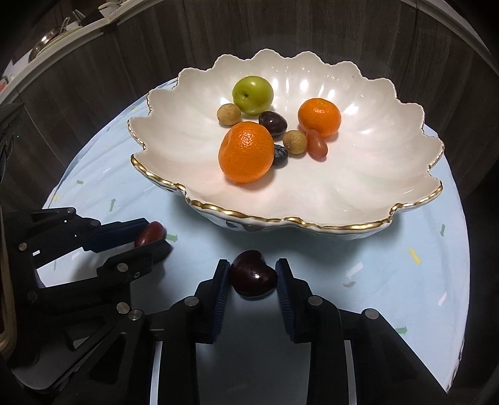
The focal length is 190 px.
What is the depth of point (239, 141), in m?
0.127
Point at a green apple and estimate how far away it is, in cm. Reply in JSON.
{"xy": [252, 93], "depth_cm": 17.9}
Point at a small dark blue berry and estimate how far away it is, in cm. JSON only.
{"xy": [279, 151], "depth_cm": 15.7}
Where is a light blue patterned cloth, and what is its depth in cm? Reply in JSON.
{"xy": [409, 272], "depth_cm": 10.9}
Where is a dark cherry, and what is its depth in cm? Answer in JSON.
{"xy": [252, 279], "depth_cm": 10.5}
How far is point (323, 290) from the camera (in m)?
0.115
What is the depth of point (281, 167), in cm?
16.5
